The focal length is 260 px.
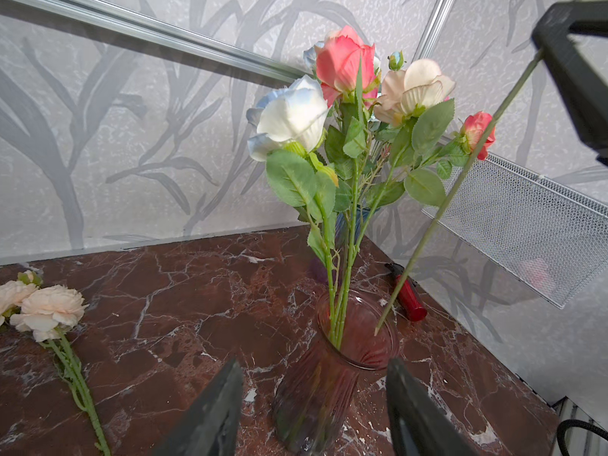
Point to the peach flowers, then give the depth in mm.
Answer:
(29, 308), 364 mm

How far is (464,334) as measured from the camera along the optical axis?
0.640 m

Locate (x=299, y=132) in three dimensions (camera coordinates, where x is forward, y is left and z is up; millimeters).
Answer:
(203, 3, 71)

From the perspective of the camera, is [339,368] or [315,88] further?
[339,368]

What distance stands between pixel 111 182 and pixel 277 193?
45.0cm

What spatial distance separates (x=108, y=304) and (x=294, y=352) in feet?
1.085

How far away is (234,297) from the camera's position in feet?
1.743

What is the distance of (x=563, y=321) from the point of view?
56.0 centimetres

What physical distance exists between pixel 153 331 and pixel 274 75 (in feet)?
1.661

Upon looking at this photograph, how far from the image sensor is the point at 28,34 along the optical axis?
360 millimetres

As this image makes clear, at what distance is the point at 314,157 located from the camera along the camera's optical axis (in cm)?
22.9

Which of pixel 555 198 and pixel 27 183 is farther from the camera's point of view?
pixel 555 198

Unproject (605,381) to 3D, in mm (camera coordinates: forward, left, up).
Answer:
(518, -643, -306)

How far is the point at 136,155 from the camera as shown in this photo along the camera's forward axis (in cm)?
51.0

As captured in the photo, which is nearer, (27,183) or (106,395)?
(106,395)

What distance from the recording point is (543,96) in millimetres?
554

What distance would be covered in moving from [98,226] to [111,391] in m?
0.322

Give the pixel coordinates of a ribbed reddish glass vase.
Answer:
(317,398)

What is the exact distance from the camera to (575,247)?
50.8 centimetres
